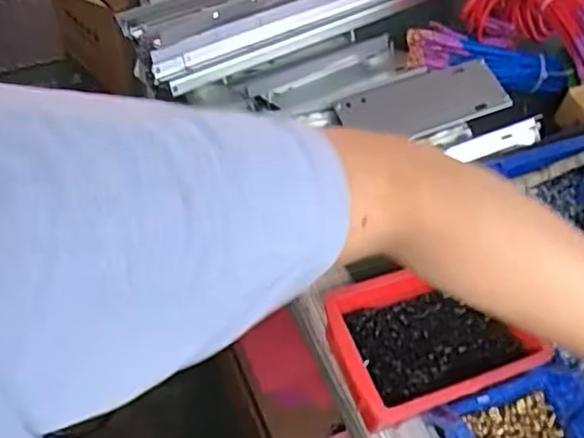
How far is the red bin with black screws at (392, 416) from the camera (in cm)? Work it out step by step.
Opposite edges: (355, 413), (540, 338)
Actual span ≈ 15.1 cm
Apparent span = √((540 − 355)² + (413 − 338)²) = 200 px
Focal length ≈ 650 px
Distance from the camera = focal length × actual span / apparent span = 650 × 15.1 / 200 = 49.1 cm
